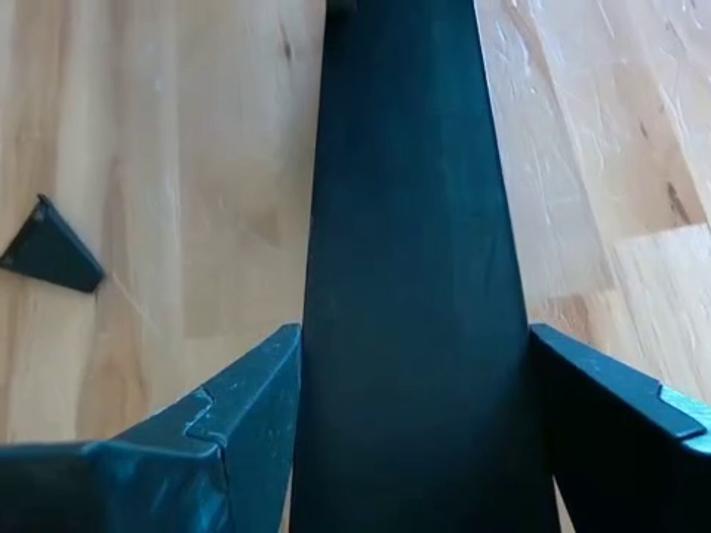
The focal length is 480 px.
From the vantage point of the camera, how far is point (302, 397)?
0.101 metres

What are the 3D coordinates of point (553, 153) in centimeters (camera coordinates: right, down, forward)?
(8.5, -4.8, 20.1)

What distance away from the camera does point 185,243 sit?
0.689 ft

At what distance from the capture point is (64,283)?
0.209 metres

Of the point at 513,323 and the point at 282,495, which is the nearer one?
the point at 282,495

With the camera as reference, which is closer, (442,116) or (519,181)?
(442,116)

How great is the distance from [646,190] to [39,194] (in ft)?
0.877

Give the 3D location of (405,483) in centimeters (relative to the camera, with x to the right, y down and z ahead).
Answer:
(1.0, 4.2, 9.2)

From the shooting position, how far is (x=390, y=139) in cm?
13.6

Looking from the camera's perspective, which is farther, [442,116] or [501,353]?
[442,116]

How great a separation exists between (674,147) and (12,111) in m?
0.309

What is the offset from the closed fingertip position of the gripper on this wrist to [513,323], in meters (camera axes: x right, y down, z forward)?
(0.020, -0.006, -0.004)

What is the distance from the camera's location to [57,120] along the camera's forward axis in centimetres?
23.8

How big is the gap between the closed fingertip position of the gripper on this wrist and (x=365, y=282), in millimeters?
21

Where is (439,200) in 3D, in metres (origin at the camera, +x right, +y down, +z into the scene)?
(0.022, -0.017, 0.124)

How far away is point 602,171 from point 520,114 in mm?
42

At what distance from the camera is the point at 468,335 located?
10.5 cm

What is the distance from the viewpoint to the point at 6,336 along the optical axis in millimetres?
208

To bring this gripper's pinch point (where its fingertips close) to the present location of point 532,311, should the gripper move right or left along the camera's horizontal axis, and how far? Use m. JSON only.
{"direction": "right", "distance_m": 0.054}

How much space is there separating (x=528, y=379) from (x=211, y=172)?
6.71 inches

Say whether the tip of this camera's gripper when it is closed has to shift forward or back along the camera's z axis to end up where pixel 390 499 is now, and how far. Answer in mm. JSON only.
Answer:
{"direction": "back", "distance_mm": 18}

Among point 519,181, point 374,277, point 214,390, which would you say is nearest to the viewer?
point 214,390

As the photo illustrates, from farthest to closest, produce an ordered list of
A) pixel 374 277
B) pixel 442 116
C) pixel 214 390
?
pixel 442 116 > pixel 374 277 > pixel 214 390

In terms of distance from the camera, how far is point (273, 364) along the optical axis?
0.264 ft

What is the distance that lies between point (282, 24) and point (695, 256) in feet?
0.699

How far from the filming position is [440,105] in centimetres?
14.0
